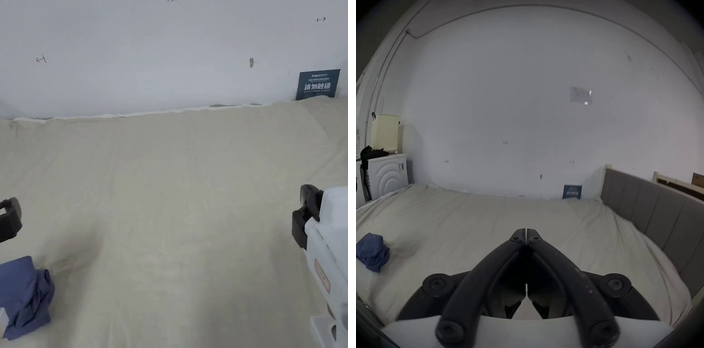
> what depth is the cream sheet located at (475, 219) at
Use centimeters.
67cm
> what depth is point (576, 185) at
Use centimeters.
116cm
> what depth is point (538, 195) at
Use centimeters.
119cm
> what depth is point (417, 159) at
Use centimeters.
118cm
> what depth is point (554, 113) at
Use centimeters.
105cm
> what depth is point (475, 170) at
Use centimeters.
117cm
